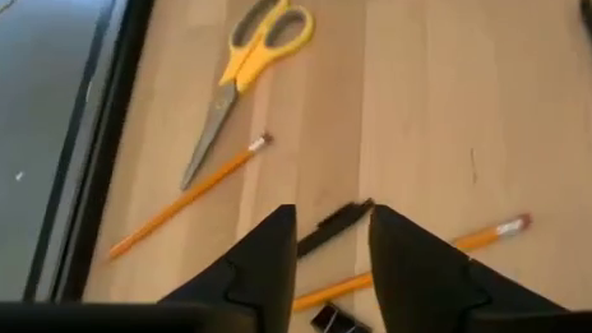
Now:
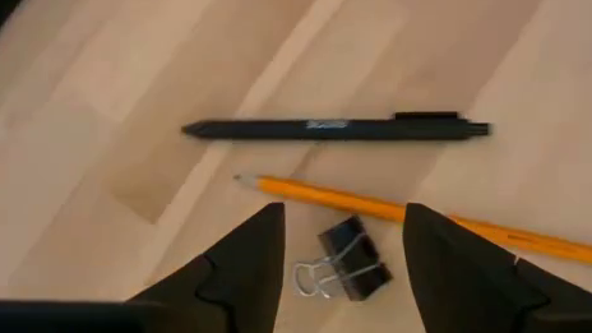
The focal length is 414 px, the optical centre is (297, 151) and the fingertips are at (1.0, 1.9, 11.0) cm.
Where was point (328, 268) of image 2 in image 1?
out of view
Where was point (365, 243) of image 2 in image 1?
[340, 316]
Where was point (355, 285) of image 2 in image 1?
out of view
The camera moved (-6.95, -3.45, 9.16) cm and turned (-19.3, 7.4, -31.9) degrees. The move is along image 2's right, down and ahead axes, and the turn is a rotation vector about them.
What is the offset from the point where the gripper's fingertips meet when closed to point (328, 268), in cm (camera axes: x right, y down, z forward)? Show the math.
Same point in image 1: out of view, so can't triangulate
Depth by eye ~ 18.8 cm
Right of the camera = (x - centre x) * depth / focal length = (328 - 297) * 18.8 / 414 = 1.4 cm
Down from the camera = (y - centre y) * depth / focal length = (268 - 151) * 18.8 / 414 = 5.3 cm
From the fingertips = (right, down, depth) - fingertips = (1.4, 5.3, 18.8) - (1.0, 1.9, 11.0) = (0.4, 3.4, 7.8) cm
Would closing now pinch that exact spot? no
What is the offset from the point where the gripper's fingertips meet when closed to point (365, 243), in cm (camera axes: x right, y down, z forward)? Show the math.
Same point in image 1: (340, 316)
Lens distortion: small
Corrected for the turn = (340, 316) rotated by (19.3, -7.4, 31.9) degrees = (237, 159)
Parallax in x = 237 - 365 = -128 px
Pixels from centre = 237 - 297 = -60 px
Depth = (focal length * move right - pixels from centre * move ahead) / parallax = (414 * (-6.95) - (-60) * 9.16) / (-128) = (-2877.3 - (-549.6)) / (-128) = -2327.7 / (-128) = 18.2 cm
Right of the camera = (x - centre x) * depth / focal length = (365 - 297) * 18.2 / 414 = 3.0 cm
Down from the camera = (y - centre y) * depth / focal length = (243 - 151) * 18.2 / 414 = 4.0 cm
From the fingertips = (right, down, depth) - fingertips = (3.0, 4.0, 18.2) - (1.0, 1.9, 11.0) = (2.0, 2.1, 7.2) cm
Would closing now pinch that exact spot? no
